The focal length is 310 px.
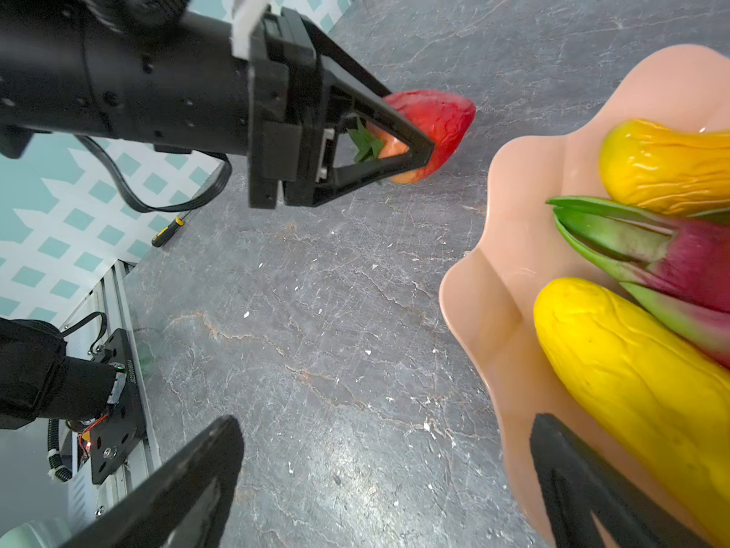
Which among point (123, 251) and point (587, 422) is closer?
point (587, 422)

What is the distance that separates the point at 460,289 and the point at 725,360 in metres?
0.107

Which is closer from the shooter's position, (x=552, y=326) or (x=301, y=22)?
(x=552, y=326)

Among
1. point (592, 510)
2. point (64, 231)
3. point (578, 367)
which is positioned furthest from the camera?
point (64, 231)

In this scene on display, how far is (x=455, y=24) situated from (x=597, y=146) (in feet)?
1.045

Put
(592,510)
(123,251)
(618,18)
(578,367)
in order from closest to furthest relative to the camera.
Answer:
(592,510), (578,367), (618,18), (123,251)

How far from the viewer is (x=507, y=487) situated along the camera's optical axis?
0.176 meters

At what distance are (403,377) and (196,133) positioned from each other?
195 mm

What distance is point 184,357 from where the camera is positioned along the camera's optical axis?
39.0 cm

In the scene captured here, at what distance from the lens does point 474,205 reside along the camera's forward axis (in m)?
0.265

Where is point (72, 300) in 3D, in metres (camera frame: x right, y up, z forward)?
(-0.551, -0.046, 0.626)

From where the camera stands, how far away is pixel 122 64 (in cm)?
13.2

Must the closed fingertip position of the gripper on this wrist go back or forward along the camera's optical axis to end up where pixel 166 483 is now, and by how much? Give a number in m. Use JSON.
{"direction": "back", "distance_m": 0.024}

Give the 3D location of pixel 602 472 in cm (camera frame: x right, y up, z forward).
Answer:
(5.4, -4.2, 6.7)

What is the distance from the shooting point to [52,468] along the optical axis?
417 millimetres

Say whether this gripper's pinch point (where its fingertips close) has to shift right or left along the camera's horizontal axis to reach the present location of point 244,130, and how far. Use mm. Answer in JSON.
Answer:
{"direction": "left", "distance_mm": 66}

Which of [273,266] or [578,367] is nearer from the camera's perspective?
[578,367]

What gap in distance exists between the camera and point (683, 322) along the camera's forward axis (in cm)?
11.7

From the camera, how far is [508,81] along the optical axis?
1.001 ft

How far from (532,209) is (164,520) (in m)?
0.216

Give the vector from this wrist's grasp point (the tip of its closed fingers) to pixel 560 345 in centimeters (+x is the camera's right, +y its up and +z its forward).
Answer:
(8.9, 1.5, 4.7)

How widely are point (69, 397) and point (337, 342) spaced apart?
1.067 feet

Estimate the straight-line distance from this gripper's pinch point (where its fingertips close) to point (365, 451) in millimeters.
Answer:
151

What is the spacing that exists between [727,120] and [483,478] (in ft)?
0.784

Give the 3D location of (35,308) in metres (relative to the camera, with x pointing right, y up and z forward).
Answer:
(-0.588, -0.056, 0.597)

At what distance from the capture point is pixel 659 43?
0.774 ft

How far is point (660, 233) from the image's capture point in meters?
0.148
